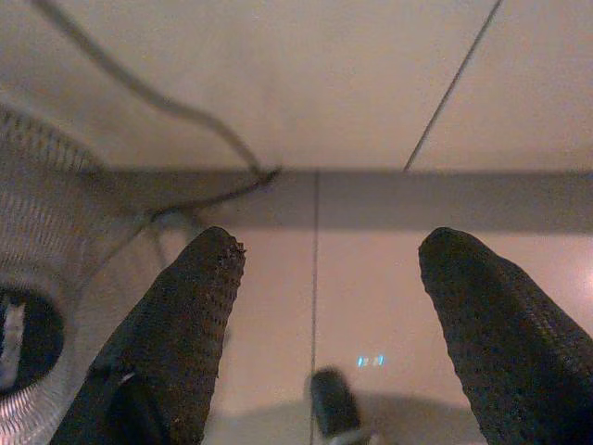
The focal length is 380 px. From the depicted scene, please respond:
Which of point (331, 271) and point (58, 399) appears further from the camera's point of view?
point (331, 271)

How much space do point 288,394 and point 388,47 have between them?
1.802 feet

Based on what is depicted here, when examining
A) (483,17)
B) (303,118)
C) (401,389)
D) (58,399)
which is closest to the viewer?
(483,17)

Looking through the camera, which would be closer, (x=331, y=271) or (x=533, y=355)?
(x=533, y=355)

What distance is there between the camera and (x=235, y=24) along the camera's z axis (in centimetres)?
32.5

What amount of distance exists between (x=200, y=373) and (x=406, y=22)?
34.2cm

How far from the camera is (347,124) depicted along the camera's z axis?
19.55 inches

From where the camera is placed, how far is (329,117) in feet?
1.57

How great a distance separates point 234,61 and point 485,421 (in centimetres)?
37.6

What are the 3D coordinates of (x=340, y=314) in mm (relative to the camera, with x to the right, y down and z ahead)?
(68, 158, 649)

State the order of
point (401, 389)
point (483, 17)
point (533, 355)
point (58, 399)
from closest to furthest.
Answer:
point (533, 355) < point (483, 17) < point (58, 399) < point (401, 389)

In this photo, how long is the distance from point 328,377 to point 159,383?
63.2 centimetres

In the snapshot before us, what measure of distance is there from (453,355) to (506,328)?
0.02 metres

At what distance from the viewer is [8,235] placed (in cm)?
38.9

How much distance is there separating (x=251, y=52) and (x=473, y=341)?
1.152ft

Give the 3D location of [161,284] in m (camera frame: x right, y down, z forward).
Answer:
(-0.028, 0.012, 0.074)

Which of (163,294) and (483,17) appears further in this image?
(483,17)

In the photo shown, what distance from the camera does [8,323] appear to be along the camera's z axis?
34.4cm

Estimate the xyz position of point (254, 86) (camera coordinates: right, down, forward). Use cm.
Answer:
(-5.2, -15.1, 41.3)

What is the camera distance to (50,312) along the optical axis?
14.82 inches

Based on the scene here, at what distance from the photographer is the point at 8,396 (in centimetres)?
35.0

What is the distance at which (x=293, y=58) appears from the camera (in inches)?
14.52

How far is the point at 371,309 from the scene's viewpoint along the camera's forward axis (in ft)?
2.12
